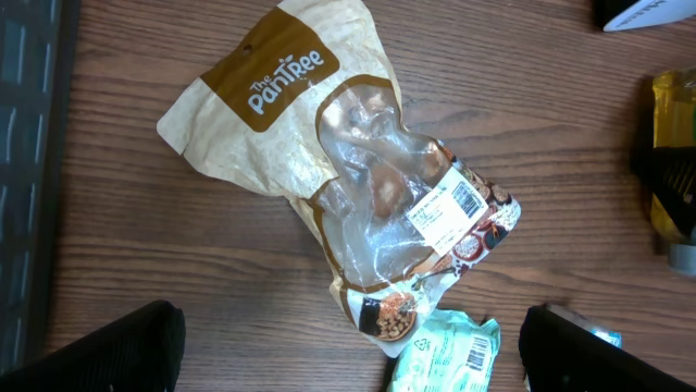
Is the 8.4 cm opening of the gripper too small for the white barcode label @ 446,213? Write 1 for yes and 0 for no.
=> 0
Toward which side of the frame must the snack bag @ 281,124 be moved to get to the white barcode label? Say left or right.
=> right
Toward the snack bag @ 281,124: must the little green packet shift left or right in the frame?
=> left
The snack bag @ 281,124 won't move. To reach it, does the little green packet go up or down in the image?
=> up
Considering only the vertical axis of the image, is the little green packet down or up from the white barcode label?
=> down
